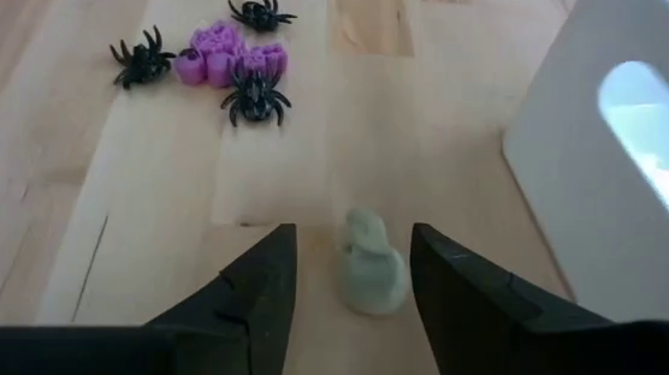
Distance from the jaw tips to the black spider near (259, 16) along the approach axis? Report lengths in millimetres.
111
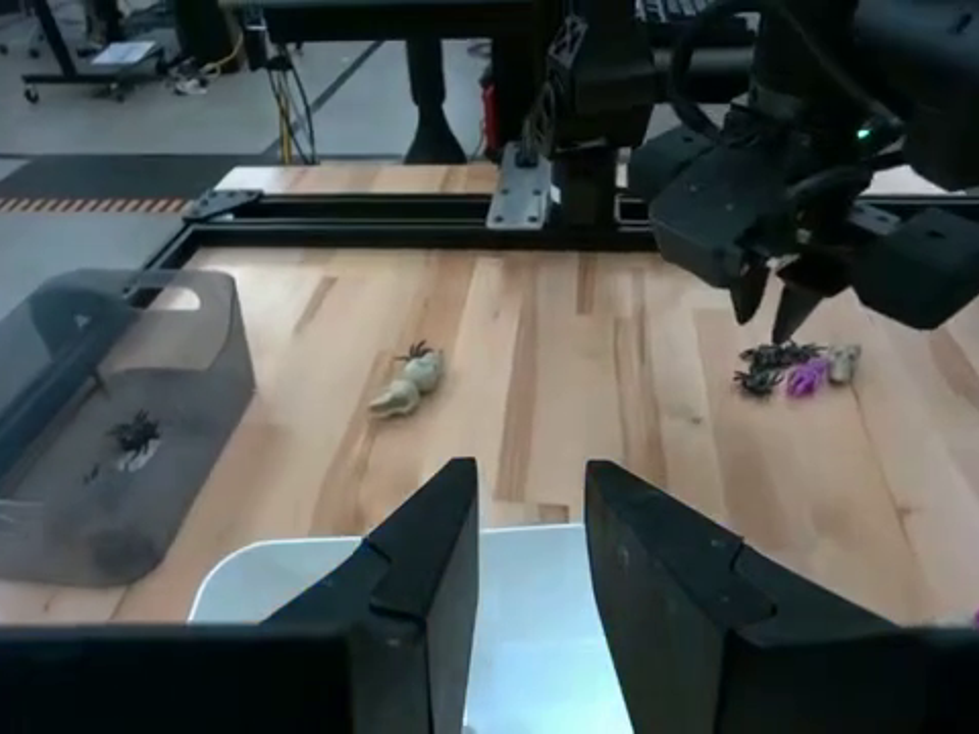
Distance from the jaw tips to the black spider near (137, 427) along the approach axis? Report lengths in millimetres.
304
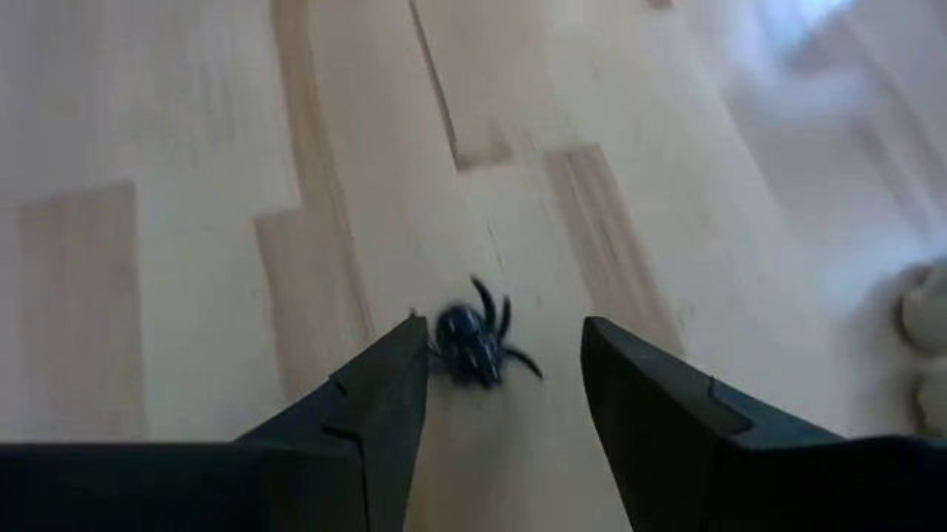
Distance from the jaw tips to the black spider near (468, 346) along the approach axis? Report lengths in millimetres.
7
